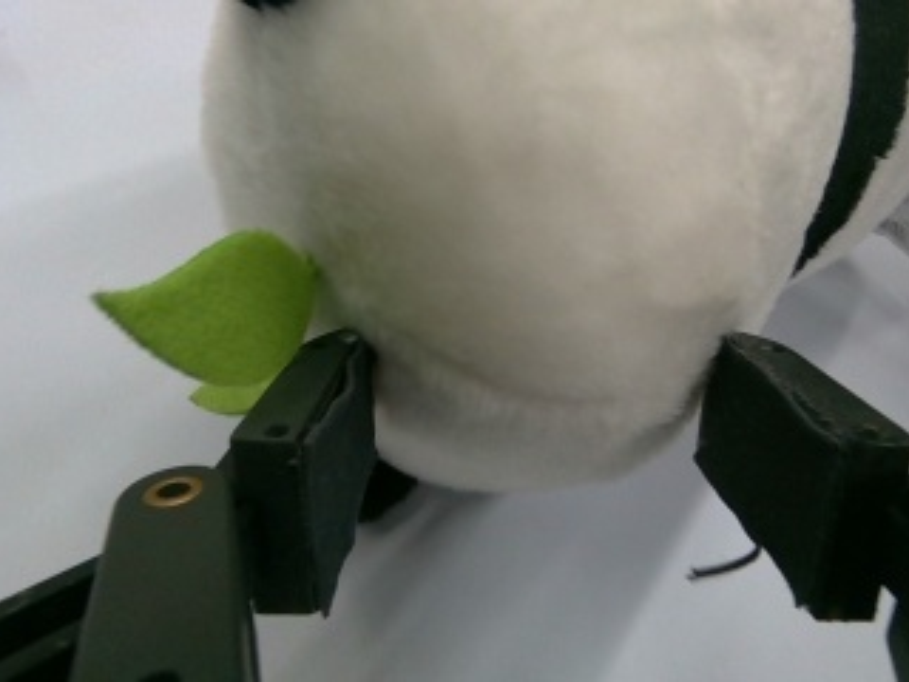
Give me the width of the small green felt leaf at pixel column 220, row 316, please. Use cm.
around 2.6 cm
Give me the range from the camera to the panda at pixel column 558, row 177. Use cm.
around 8.0 cm
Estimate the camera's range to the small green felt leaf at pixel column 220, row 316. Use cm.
around 8.4 cm
